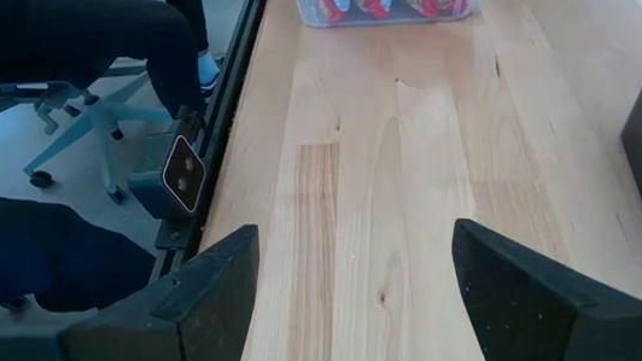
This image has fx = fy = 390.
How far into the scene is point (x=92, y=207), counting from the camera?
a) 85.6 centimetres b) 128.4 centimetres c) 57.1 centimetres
b) 128.4 centimetres
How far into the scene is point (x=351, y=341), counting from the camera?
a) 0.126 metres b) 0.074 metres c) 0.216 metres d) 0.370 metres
c) 0.216 metres
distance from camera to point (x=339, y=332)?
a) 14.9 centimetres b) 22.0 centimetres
b) 22.0 centimetres
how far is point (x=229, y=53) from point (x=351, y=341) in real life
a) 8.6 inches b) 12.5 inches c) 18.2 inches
b) 12.5 inches
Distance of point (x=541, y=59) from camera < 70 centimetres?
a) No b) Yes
b) Yes
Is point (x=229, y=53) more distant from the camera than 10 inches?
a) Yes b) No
a) Yes
